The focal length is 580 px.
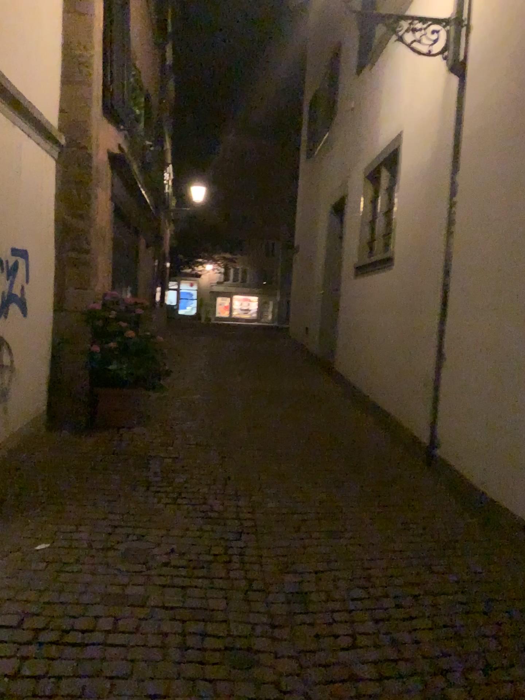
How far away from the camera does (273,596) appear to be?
9.65 ft

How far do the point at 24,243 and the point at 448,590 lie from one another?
3925 mm

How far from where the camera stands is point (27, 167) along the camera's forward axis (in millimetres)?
4508

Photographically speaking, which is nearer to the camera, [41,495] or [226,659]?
[226,659]

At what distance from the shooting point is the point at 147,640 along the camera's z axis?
8.28 feet

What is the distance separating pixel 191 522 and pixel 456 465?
2.04m

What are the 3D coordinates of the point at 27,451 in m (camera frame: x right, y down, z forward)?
(-1.89, 0.88, 4.70)

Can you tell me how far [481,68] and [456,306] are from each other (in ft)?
5.45

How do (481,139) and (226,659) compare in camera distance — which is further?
(481,139)

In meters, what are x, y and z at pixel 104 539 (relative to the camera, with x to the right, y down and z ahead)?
(-0.92, 1.14, 3.39)

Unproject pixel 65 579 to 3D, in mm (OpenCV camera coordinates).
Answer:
(-980, 1188, 2916)

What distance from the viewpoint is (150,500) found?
4.03m

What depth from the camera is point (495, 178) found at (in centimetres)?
403

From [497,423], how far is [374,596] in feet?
4.94

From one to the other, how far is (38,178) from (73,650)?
139 inches

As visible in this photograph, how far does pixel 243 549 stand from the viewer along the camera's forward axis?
341 cm

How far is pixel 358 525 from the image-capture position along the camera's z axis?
149 inches

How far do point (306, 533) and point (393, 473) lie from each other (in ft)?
4.52

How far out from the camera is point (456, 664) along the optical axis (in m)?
2.44

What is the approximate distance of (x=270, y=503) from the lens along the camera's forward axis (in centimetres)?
414
